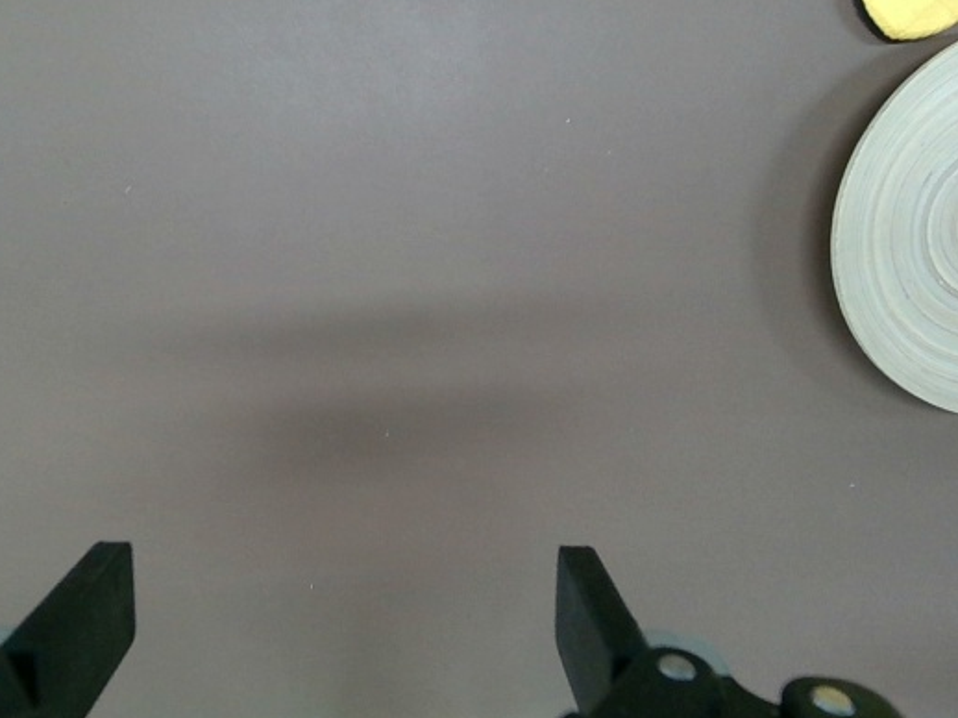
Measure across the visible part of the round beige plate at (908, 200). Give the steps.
Actual span ≈ 22.8 cm
Opposite edges: (906, 82), (906, 389)
Apparent span = 389 - 82 = 307 px
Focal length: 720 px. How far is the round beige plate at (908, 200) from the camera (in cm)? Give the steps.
Distance = focal length × actual span / apparent span = 720 × 22.8 / 307 = 53.5 cm
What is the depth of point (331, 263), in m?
0.553
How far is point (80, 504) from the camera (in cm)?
58.8
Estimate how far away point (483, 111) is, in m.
0.534
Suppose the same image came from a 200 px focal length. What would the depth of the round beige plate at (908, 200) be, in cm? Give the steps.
Distance = focal length × actual span / apparent span = 200 × 22.8 / 307 = 14.9 cm
